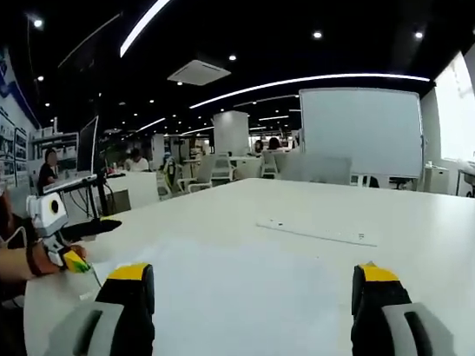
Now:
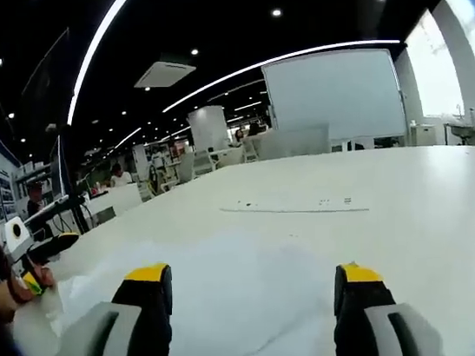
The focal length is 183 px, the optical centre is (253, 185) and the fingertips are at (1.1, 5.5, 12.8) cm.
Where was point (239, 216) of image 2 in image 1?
[265, 232]
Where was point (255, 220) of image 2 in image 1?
[280, 238]
